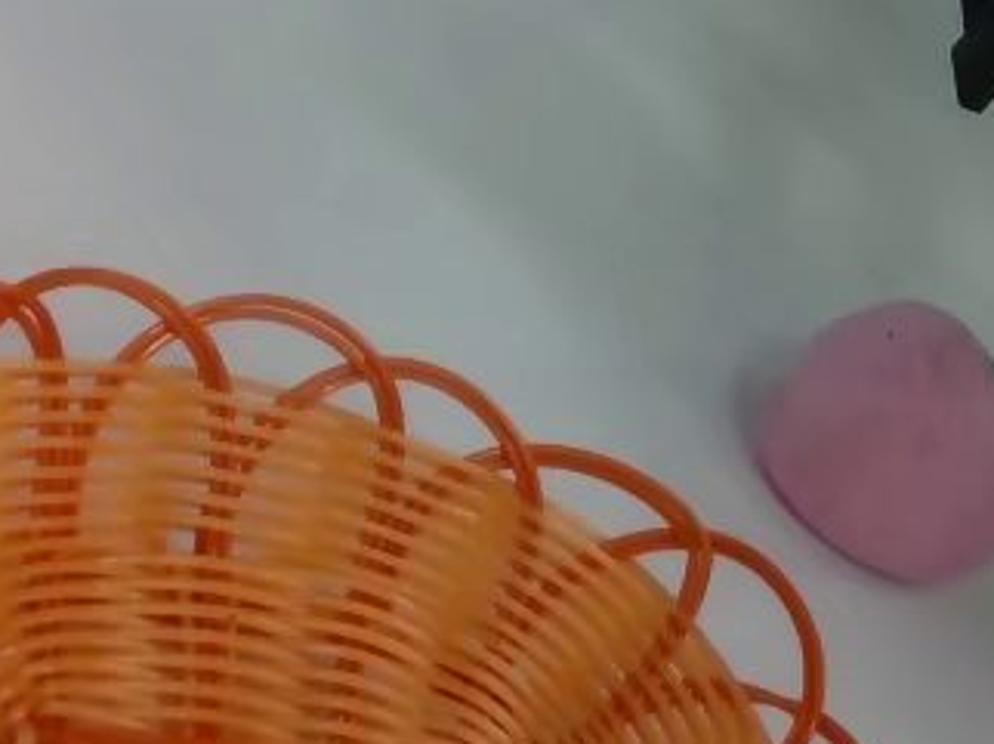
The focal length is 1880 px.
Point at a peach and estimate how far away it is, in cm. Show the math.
Pixel: (896, 439)
Opposite edges: (822, 332), (985, 564)
Apparent size = sqrt((985 - 822)^2 + (564 - 332)^2) = 284 px
Actual size: about 6.0 cm
Distance = focal length * actual size / apparent size = 1880 * 6.0 / 284 = 39.7 cm
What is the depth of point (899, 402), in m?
0.402
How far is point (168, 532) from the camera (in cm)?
28.1
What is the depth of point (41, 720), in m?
0.260
